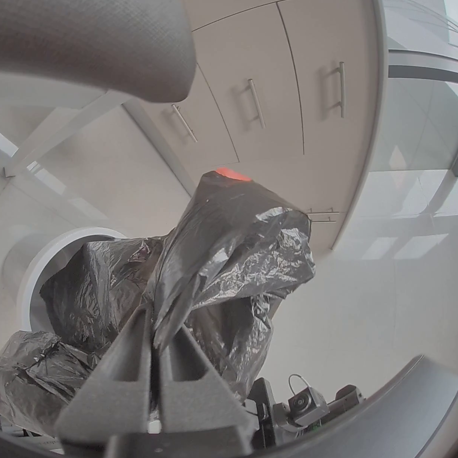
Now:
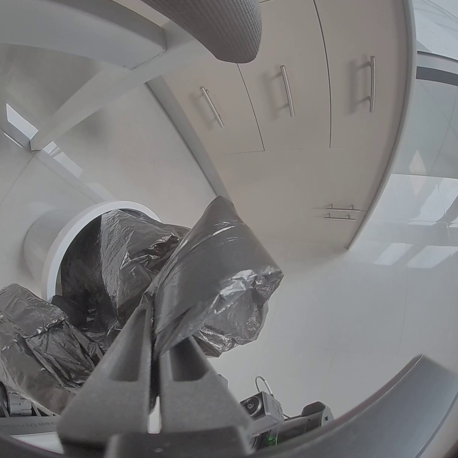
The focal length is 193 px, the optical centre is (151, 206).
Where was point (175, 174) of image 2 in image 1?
[153, 189]
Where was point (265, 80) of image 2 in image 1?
[234, 94]
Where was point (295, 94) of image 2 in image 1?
[265, 106]
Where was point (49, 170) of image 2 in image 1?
[25, 194]
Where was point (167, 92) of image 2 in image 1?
[141, 110]
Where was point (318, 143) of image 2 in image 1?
[291, 151]
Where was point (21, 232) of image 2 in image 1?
[1, 257]
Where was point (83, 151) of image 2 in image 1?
[58, 174]
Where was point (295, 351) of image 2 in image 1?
[288, 355]
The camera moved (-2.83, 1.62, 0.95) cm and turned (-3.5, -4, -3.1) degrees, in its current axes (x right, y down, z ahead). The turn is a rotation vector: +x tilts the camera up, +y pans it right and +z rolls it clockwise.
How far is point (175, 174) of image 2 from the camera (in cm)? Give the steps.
Same point in image 1: (153, 189)
Lens distortion: small
With the camera's turn undone = (153, 189) rotated by (3.5, 4, 3.1) degrees = (168, 177)
Shift in x = 168 - 175 = -7 px, too small to triangulate
Estimated depth ~ 78.3 cm
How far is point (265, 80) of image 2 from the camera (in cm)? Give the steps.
Same point in image 1: (234, 94)
Lens distortion: too large to triangulate
Estimated depth ~ 40.5 cm
